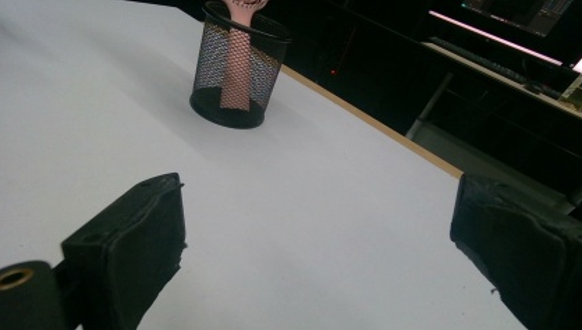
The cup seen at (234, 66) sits 27.8 centimeters from the camera.
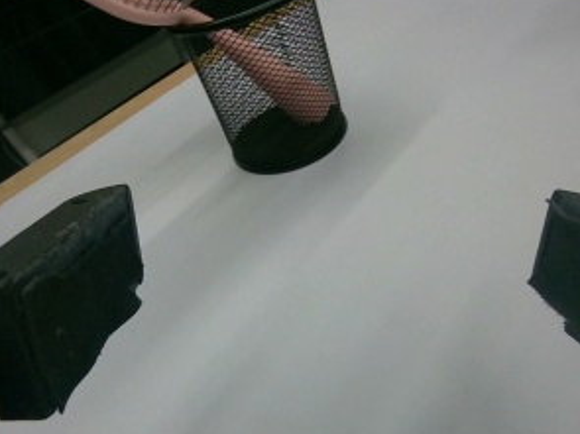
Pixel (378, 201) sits 23.2 centimeters from the camera.
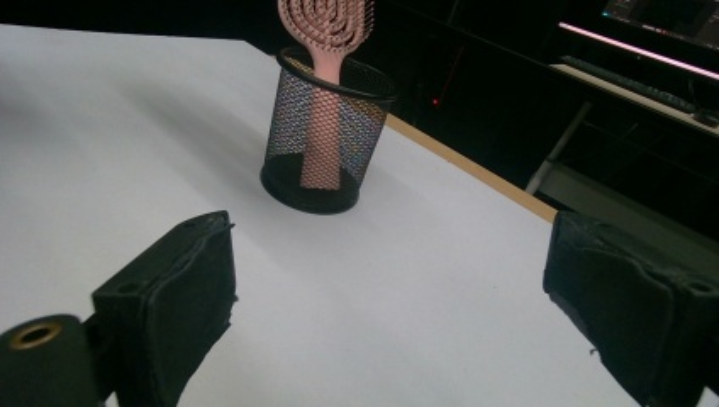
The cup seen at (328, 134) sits 24.8 centimeters from the camera.
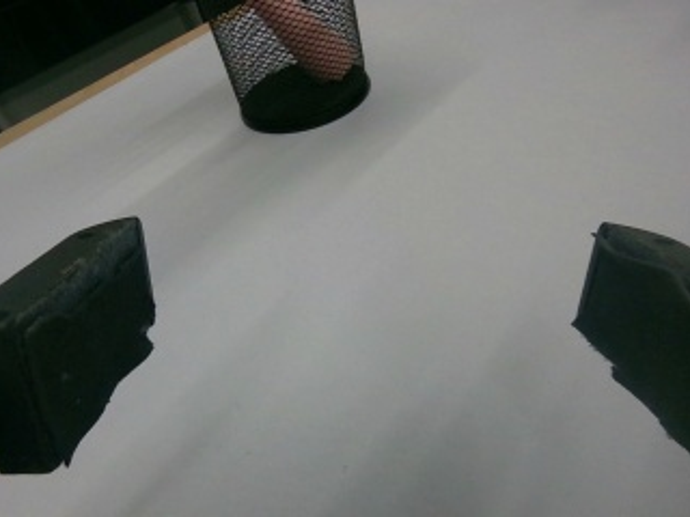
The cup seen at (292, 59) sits 25.7 centimeters from the camera.
